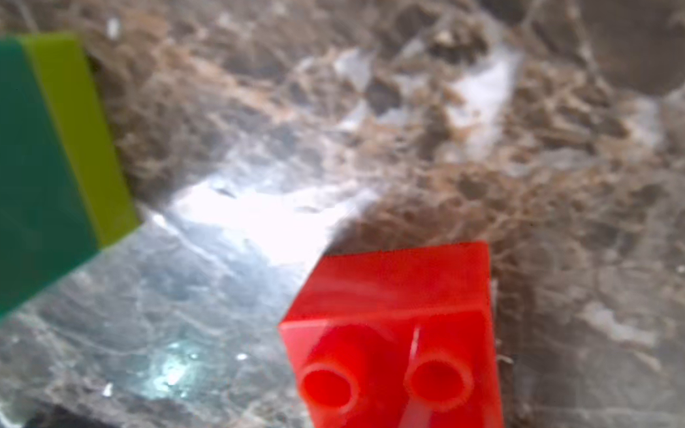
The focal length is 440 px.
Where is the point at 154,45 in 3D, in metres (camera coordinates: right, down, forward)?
(-0.028, -0.024, 0.078)

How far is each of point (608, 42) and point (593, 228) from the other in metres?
0.028

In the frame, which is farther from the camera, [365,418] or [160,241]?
[160,241]

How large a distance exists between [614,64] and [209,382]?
0.330ft

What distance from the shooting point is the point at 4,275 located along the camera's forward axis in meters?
0.072

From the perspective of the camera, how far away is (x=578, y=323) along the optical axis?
0.075m

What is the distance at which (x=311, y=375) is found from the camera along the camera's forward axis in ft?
0.228

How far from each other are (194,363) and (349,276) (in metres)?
0.049

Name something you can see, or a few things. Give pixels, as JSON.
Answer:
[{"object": "red brick", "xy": [395, 395]}]

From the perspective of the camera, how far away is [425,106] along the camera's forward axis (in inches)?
2.70

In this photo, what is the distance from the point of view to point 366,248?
0.081m

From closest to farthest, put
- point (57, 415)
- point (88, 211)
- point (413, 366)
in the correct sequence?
point (413, 366) < point (88, 211) < point (57, 415)

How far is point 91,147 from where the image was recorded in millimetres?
83

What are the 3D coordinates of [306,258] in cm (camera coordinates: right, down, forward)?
(-0.6, 0.8, 8.6)

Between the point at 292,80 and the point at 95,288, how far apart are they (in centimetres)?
6.2

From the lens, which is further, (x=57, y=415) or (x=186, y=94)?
(x=57, y=415)

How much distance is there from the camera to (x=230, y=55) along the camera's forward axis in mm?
75

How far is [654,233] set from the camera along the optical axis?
0.213 feet
